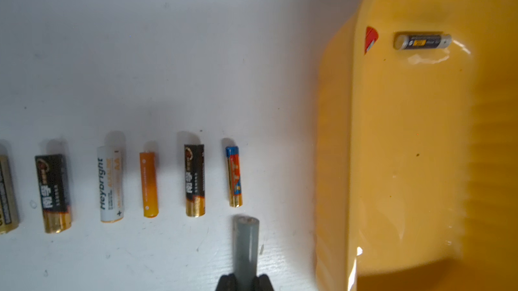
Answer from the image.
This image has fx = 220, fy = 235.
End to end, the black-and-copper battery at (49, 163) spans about 4.9 centimetres.
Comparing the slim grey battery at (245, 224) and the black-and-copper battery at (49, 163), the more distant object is the black-and-copper battery.
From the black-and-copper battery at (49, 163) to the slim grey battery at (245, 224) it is 13.7 centimetres.
